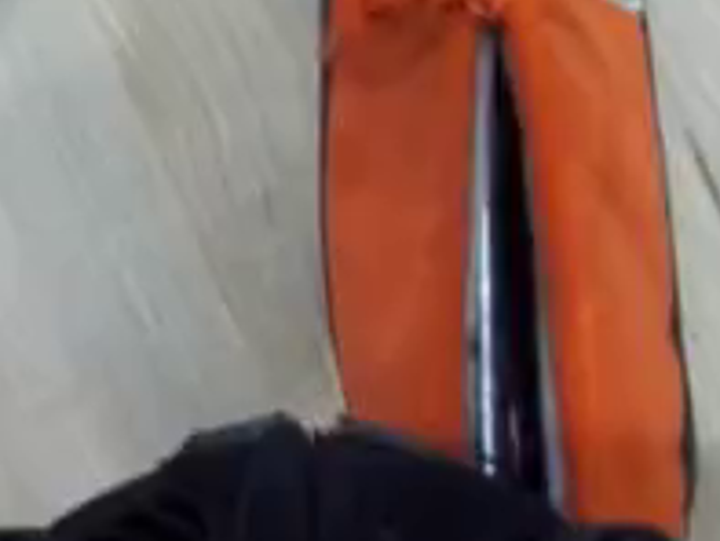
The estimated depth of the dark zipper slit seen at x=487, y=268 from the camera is 27.8 cm.
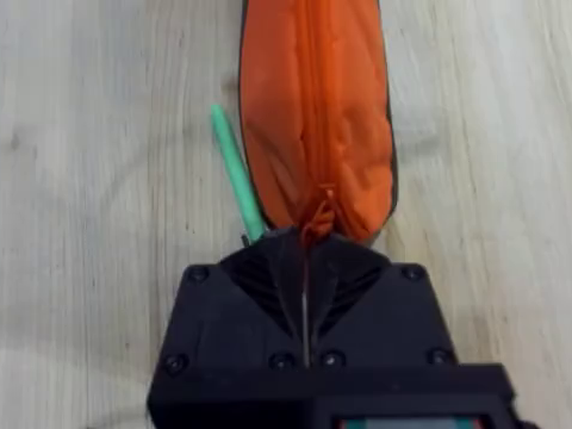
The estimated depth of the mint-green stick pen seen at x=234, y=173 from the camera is 25.5 cm.
